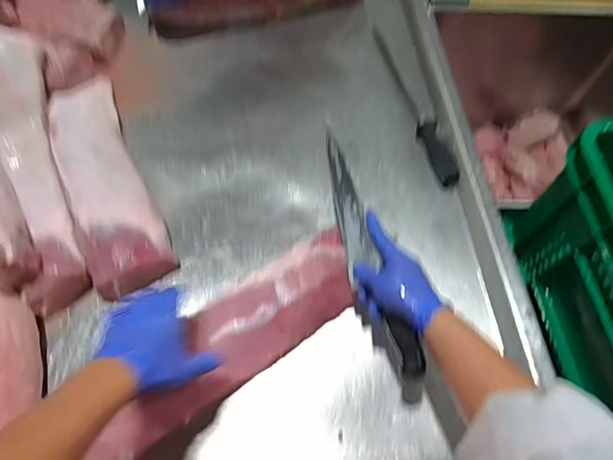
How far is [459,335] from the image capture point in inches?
18.11

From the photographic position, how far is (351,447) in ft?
1.848

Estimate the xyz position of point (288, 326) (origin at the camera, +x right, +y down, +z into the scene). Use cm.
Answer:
(-2.3, 12.8, 58.5)

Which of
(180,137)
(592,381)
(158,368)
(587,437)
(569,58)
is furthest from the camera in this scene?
(569,58)

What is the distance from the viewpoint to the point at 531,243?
2.314 ft

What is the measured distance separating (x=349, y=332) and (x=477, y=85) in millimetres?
1309

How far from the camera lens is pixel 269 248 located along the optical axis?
690 millimetres

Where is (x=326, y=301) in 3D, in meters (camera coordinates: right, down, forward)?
(0.027, 0.099, 0.609)

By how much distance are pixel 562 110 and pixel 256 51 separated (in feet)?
3.644

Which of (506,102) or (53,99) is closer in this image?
(53,99)

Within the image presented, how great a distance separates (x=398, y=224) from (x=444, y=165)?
134mm

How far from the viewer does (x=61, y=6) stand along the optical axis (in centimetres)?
93.6

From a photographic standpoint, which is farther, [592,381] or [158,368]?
[592,381]

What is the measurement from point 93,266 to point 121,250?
0.147ft

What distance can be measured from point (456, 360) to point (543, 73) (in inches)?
52.64

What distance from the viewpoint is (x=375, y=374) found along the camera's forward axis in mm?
601

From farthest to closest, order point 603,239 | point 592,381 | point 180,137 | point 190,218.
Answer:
point 180,137
point 190,218
point 592,381
point 603,239

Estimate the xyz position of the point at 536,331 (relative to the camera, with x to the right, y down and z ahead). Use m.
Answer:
(0.308, 0.136, 0.591)

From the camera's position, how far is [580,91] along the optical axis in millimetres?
1394

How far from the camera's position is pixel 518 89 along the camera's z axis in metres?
1.529

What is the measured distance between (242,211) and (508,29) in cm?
121.0

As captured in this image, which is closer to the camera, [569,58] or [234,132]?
[234,132]

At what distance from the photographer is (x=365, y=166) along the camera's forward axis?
767 millimetres
